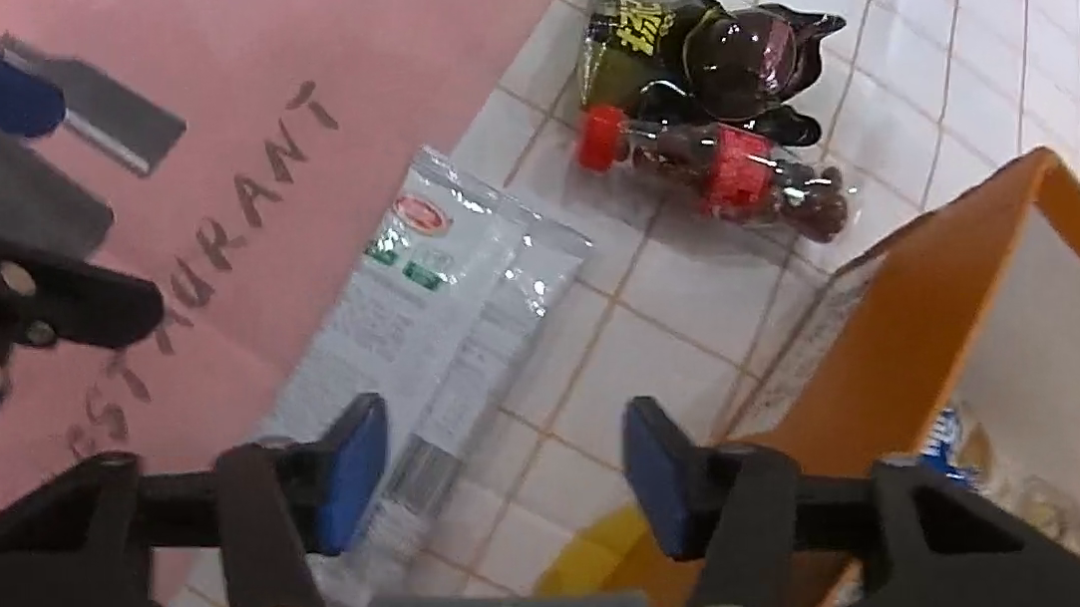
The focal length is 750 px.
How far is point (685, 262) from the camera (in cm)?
24.4
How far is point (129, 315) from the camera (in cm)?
14.2
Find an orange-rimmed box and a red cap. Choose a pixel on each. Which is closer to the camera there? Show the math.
Orange-rimmed box: pixel (987, 271), depth ≈ 13.2 cm
Red cap: pixel (599, 128), depth ≈ 23.1 cm
Depths: 13.2 < 23.1
Closer to the camera: orange-rimmed box
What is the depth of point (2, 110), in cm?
17.2
